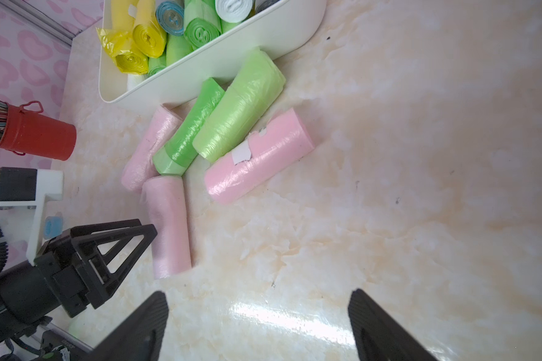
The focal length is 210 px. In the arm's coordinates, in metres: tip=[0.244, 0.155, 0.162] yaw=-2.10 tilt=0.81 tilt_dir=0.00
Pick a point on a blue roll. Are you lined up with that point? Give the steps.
Blue roll: at (171, 27)
Spot straight below the gripper: (319, 262)
Error right in the picture ~ -0.175 m
Error up in the picture ~ 0.297 m
Picture right, in the arm's axes = (cos(yaw), sin(yaw)) = (cos(-2.10), sin(-2.10)) = (-0.505, -0.863)
Picture up, in the arm's axes = (-sin(yaw), cos(yaw)) = (0.863, -0.505)
Move = error right * picture right + error up * picture up = -0.175 * (-0.505, -0.863) + 0.297 * (0.863, -0.505) = (0.345, 0.001) m
Goal = tip + move = (0.244, 0.155) + (0.345, 0.001) = (0.589, 0.156) m
Length of the move = sqrt(0.345**2 + 0.001**2) = 0.345 m
Lined up (within 0.02 m)? 0.345 >= 0.02, so no
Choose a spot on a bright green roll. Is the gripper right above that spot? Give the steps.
Bright green roll: at (202, 22)
Spot straight below the gripper: (319, 262)
Error right in the picture ~ -0.102 m
Error up in the picture ~ 0.256 m
Picture right, in the arm's axes = (cos(yaw), sin(yaw)) = (cos(-2.10), sin(-2.10)) = (-0.505, -0.863)
Picture up, in the arm's axes = (-sin(yaw), cos(yaw)) = (0.863, -0.505)
Move = error right * picture right + error up * picture up = -0.102 * (-0.505, -0.863) + 0.256 * (0.863, -0.505) = (0.272, -0.041) m
Goal = tip + move = (0.244, 0.155) + (0.272, -0.041) = (0.516, 0.114) m
Length of the move = sqrt(0.272**2 + (-0.041)**2) = 0.275 m
Lined up (within 0.02 m)? 0.275 >= 0.02, so no
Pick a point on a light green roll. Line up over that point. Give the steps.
Light green roll: at (157, 63)
Spot straight below the gripper: (319, 262)
Error right in the picture ~ -0.226 m
Error up in the picture ~ 0.276 m
Picture right, in the arm's axes = (cos(yaw), sin(yaw)) = (cos(-2.10), sin(-2.10)) = (-0.505, -0.863)
Picture up, in the arm's axes = (-sin(yaw), cos(yaw)) = (0.863, -0.505)
Move = error right * picture right + error up * picture up = -0.226 * (-0.505, -0.863) + 0.276 * (0.863, -0.505) = (0.352, 0.056) m
Goal = tip + move = (0.244, 0.155) + (0.352, 0.056) = (0.596, 0.211) m
Length of the move = sqrt(0.352**2 + 0.056**2) = 0.356 m
Already lined up (within 0.02 m)? 0.356 >= 0.02, so no
